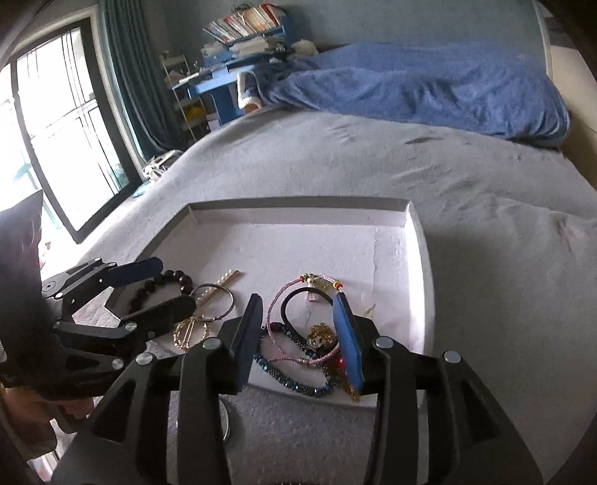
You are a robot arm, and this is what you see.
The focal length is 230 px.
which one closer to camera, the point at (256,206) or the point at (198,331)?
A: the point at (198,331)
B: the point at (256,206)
A
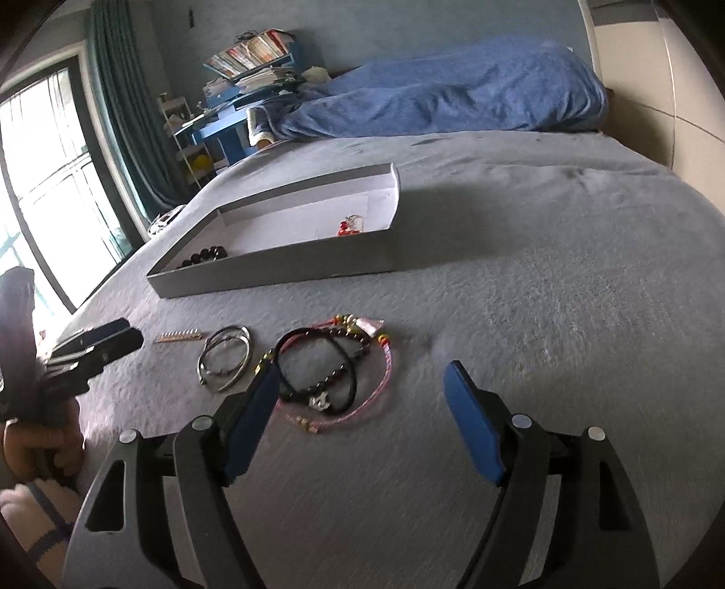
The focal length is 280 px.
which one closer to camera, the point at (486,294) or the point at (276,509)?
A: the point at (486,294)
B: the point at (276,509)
B
